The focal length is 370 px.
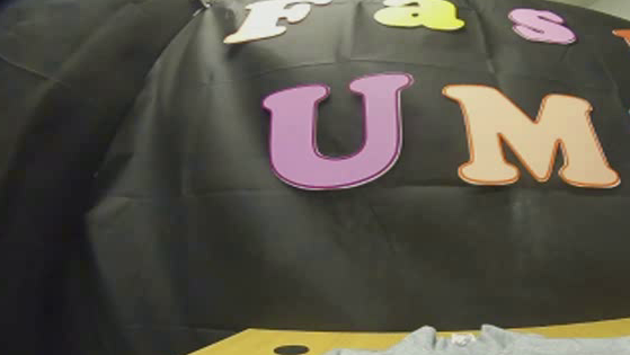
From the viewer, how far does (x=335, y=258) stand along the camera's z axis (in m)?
0.641

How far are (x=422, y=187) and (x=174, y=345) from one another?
62.0 centimetres

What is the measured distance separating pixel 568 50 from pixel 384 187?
64.1 centimetres

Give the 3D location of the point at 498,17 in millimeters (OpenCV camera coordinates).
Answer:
(432, -509, 773)

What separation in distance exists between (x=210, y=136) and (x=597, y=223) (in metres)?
0.822

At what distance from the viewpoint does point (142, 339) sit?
2.106 feet

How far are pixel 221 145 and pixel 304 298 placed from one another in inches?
15.72

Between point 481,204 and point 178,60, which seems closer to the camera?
point 481,204

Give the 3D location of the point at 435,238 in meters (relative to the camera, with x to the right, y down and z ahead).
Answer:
(0.217, 0.121, 0.614)

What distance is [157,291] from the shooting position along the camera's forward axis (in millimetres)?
675

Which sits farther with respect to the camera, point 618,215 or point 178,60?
point 178,60

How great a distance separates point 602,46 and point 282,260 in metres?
1.013

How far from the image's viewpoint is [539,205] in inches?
22.87

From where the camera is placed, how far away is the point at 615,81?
2.088 ft

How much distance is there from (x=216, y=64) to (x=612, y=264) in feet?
3.299

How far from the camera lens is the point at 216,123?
2.570 ft

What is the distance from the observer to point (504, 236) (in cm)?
59.0

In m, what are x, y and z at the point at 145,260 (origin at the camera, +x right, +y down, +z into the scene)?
(-0.370, 0.177, 0.698)

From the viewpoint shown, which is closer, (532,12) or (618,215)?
(618,215)

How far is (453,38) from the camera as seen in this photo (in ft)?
2.491

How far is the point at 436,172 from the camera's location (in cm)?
64.4
